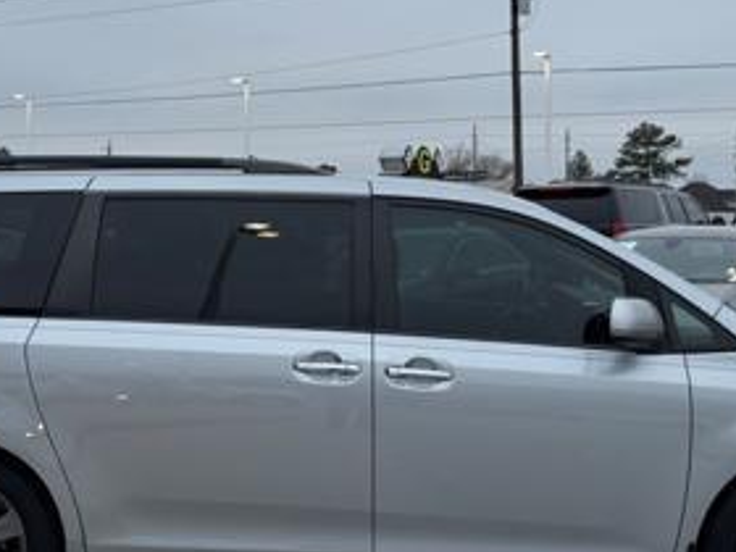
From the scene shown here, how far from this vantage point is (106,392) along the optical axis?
14.7 feet

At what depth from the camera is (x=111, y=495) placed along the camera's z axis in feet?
14.8

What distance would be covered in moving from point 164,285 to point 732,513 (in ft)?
7.25

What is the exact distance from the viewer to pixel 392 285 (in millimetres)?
4603

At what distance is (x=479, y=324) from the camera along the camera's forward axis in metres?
4.59

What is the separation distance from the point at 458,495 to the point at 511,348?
0.55 m

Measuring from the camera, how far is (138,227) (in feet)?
15.4

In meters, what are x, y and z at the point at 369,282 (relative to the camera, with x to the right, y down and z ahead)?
(0.00, 0.02, 4.60)

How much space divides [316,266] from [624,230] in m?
9.24

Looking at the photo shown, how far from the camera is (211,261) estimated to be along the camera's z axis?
15.3 ft

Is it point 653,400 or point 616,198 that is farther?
point 616,198

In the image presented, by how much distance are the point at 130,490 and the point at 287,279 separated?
3.10 ft

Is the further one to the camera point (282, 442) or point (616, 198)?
point (616, 198)

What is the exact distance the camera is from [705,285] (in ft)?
33.9

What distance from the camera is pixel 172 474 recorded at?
4.50 metres

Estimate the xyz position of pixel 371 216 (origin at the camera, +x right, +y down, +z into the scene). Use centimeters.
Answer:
(1, -23, 469)

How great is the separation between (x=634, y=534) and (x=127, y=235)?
7.08ft

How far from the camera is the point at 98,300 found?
4.64 metres

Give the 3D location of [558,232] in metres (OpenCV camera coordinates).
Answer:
(0.72, -0.17, 4.69)

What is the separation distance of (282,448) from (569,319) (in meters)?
1.15
